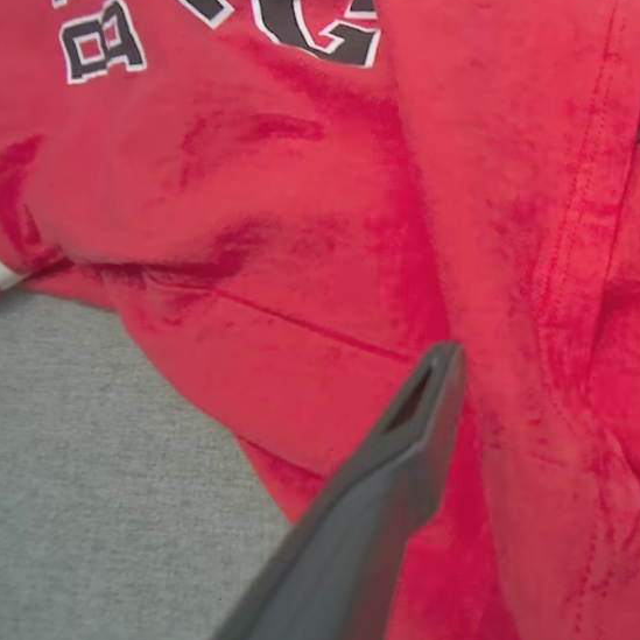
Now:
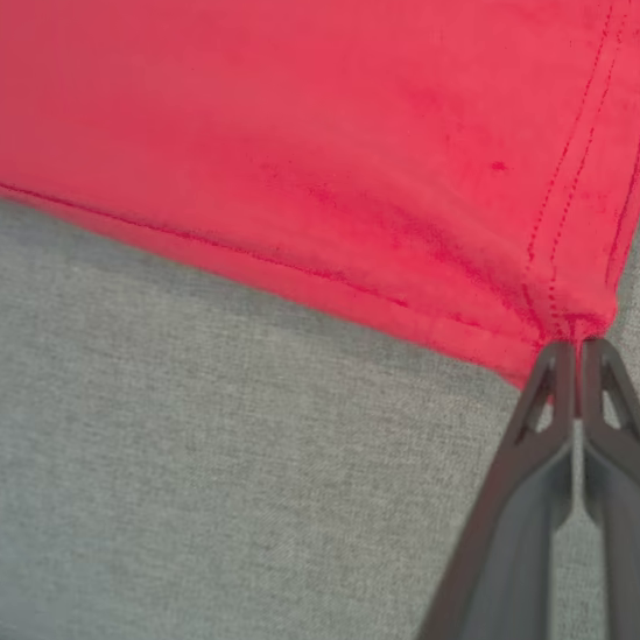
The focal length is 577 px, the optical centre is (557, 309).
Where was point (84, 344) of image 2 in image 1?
[117, 467]
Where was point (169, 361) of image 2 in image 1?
[207, 473]
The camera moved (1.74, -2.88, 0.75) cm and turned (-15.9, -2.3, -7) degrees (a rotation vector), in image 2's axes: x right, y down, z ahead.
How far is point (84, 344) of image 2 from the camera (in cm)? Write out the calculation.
In image 1: (117, 467)
Lens distortion: too large to triangulate
Depth by eye ≈ 17.7 cm
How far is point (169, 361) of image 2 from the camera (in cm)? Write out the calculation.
In image 1: (207, 473)
Lens distortion: small
Without the rotation = (207, 473) rotated by (15.9, 2.3, 7) degrees = (240, 267)
Parallax in y = 267 - 361 = -94 px
Pixels from centre = 267 - 309 = -42 px
Depth = (focal length · move down - pixels from centre · move ahead) / parallax = (577 · (-2.88) - (-42) · 0.75) / (-94) = (-1661.76 - (-31.5)) / (-94) = -1630.26 / (-94) = 17.3 cm
